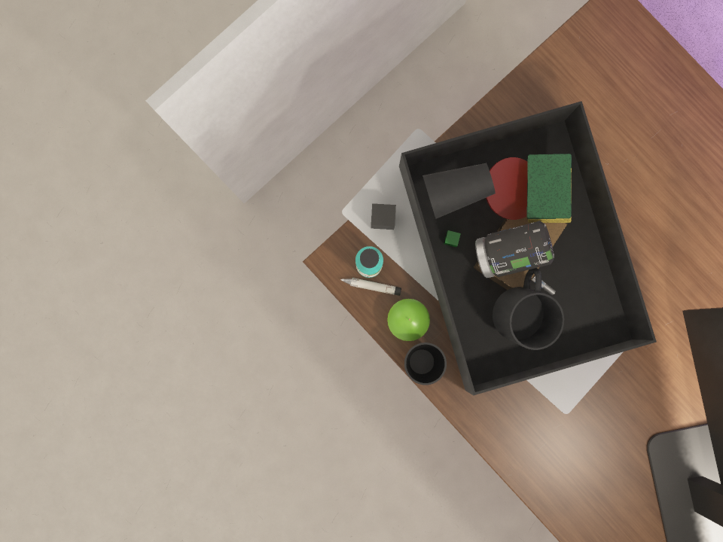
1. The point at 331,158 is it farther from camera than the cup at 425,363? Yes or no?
yes
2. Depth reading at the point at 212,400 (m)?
2.32 metres
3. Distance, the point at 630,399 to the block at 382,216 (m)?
0.52 metres
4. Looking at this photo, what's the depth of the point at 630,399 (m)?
1.57 metres
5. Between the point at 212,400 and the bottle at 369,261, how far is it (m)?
1.02 metres
